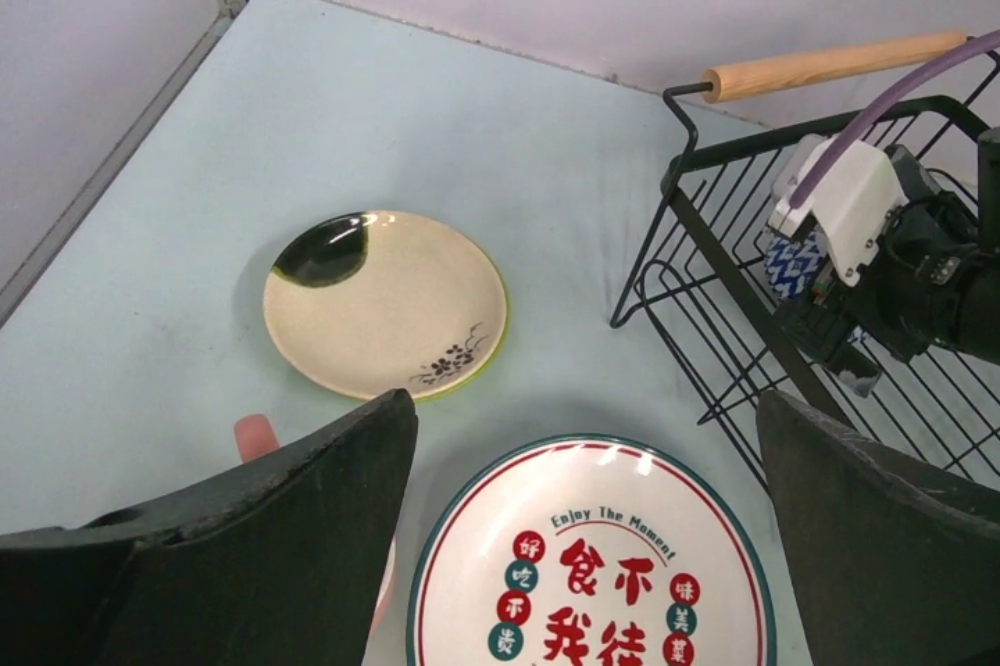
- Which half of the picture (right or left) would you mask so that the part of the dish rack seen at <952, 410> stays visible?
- Left.
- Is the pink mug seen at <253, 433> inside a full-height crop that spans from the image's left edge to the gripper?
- Yes.
